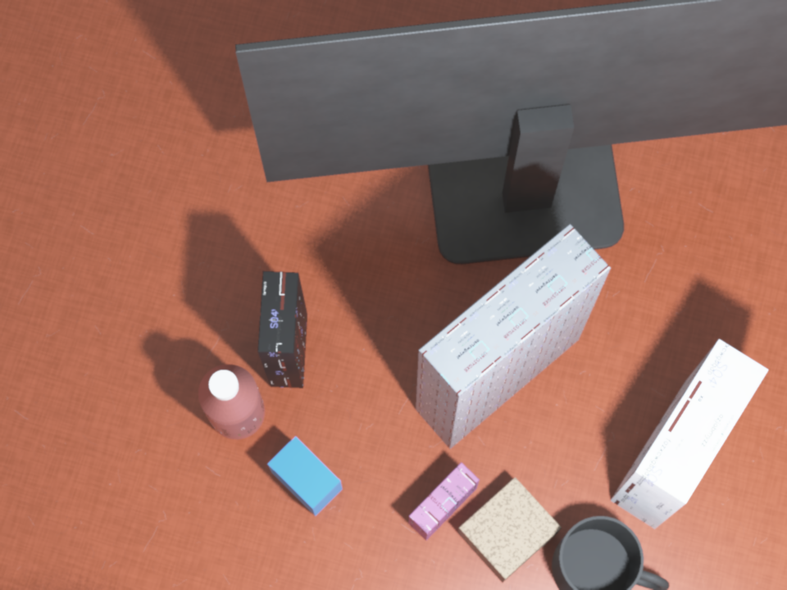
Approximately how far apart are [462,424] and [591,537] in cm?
21.2

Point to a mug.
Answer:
[602, 558]

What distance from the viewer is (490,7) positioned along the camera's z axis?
207.4cm

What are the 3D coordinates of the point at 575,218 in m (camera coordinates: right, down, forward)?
(0.213, -0.090, 1.995)

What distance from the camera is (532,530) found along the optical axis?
1.863 meters

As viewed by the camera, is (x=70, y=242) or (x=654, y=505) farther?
(x=70, y=242)

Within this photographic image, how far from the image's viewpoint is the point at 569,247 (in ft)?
5.485

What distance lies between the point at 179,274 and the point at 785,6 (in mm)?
783

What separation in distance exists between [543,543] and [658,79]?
1.712ft

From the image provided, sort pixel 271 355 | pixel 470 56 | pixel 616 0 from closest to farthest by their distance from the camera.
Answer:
1. pixel 470 56
2. pixel 271 355
3. pixel 616 0

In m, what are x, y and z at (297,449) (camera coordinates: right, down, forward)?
(-0.106, 0.170, 1.872)

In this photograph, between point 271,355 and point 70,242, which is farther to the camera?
point 70,242

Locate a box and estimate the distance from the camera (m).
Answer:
(283, 329), 1.782 m

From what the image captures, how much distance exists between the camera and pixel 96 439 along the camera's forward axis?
6.367 ft

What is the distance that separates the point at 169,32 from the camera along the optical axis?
2067 mm

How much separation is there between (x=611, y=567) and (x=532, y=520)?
0.368ft

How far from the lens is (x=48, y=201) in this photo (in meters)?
2.013

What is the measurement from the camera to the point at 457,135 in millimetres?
1799

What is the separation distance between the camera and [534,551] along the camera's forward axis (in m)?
1.857
